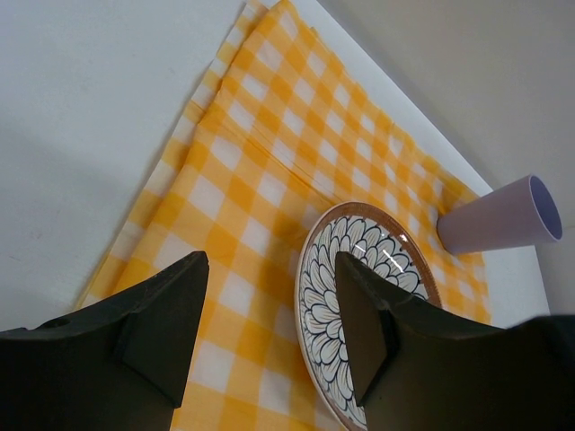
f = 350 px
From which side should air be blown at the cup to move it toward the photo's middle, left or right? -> right
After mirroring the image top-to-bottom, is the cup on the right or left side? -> right
